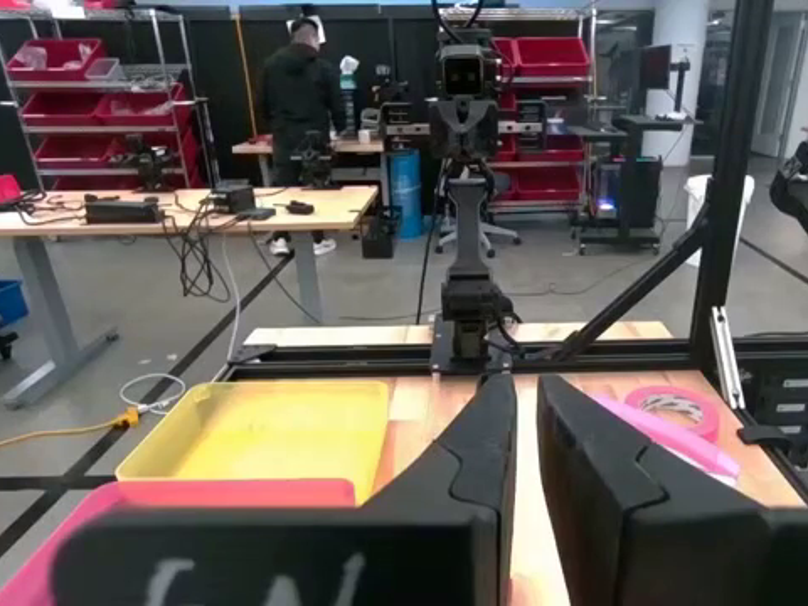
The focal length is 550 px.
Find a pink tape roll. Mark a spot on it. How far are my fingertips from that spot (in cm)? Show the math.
Where the fingertips would meet: at (529, 403), depth: about 11.0 cm
Pink tape roll: at (652, 398), depth: about 76.4 cm
Forward = object depth - fingertip depth = 76.4 - 11.0 = 65.4 cm
Right of the fingertips: about 23.3 cm
Down from the fingertips: about 10.7 cm
Total distance = sqrt(forward^2 + right^2 + down^2) = sqrt(65.4^2 + 23.3^2 + 10.7^2) = 70.2 cm
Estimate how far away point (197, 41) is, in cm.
392.3
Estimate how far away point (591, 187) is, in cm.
392.9
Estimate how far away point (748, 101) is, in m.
0.70
